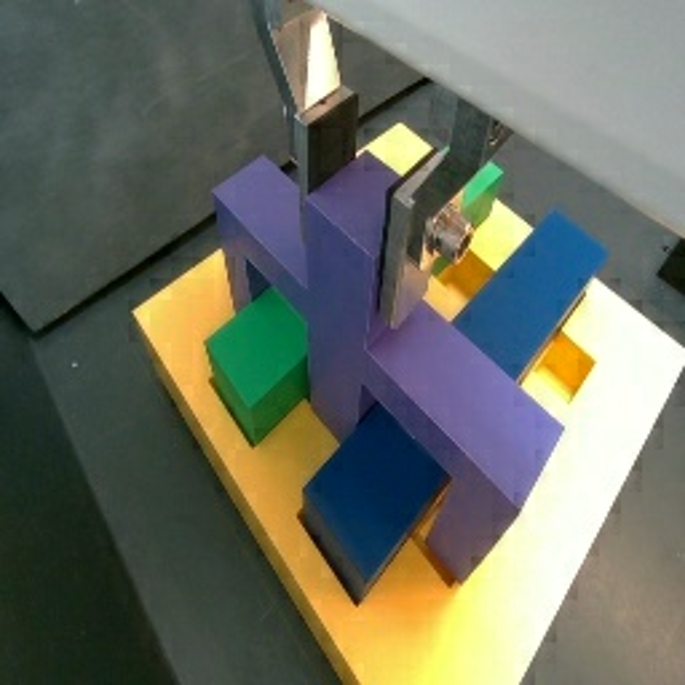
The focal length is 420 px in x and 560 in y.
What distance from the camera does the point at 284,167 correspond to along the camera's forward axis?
0.386 metres

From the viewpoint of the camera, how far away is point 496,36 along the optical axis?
0.067m

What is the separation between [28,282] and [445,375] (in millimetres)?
289

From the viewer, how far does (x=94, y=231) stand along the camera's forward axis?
0.305m

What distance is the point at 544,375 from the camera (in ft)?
0.865

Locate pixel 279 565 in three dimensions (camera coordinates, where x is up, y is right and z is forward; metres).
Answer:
(-0.080, -0.026, 0.201)

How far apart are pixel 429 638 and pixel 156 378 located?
0.687 ft

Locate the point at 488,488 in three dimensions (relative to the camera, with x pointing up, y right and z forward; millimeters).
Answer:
(-34, 48, 131)

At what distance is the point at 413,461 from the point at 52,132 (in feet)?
0.965

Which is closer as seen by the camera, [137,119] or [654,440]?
[654,440]

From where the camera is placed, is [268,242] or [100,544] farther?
[100,544]

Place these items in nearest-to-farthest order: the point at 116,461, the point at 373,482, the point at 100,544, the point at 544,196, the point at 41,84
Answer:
1. the point at 373,482
2. the point at 100,544
3. the point at 116,461
4. the point at 41,84
5. the point at 544,196

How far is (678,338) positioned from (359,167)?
0.310 metres

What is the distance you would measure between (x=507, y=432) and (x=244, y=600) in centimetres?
15.8

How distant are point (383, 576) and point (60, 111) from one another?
0.310 m

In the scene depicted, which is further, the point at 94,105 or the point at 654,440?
the point at 94,105

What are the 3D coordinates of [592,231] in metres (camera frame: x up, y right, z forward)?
(0.076, 0.230, 0.370)

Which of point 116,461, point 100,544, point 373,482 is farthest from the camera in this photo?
point 116,461

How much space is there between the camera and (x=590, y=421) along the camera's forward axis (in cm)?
22.1

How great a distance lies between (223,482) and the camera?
24.5 centimetres

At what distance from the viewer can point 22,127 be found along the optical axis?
0.915ft

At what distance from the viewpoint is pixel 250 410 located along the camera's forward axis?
18.8 centimetres

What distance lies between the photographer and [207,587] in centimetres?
22.5
